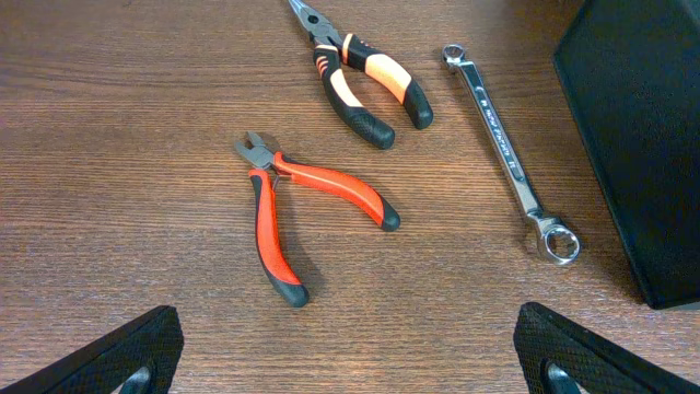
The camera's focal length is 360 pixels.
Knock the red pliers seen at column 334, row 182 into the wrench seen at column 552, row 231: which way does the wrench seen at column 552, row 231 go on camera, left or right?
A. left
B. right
B
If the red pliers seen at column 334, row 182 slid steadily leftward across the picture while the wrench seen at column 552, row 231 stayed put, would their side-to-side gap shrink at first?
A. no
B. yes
A
